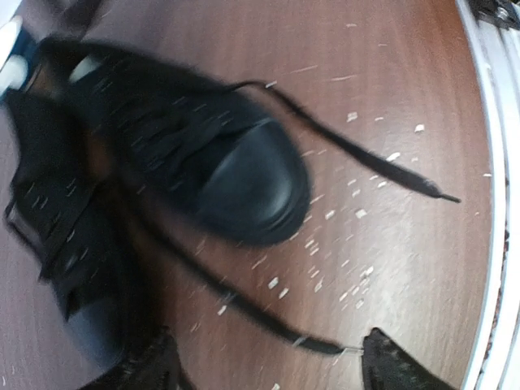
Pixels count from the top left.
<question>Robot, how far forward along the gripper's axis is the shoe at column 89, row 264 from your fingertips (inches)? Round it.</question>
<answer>Something like 2 inches.</answer>
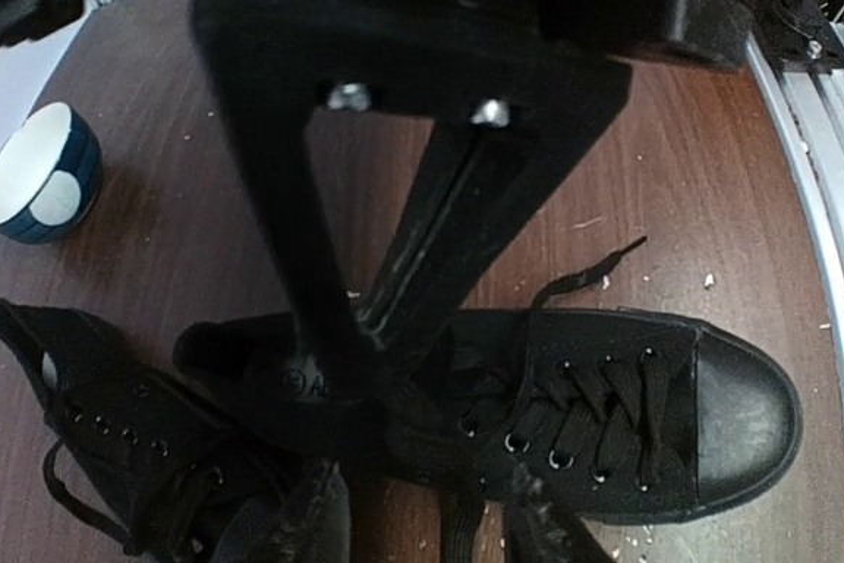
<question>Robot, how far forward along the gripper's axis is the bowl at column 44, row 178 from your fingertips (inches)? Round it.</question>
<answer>Something like 8 inches.</answer>
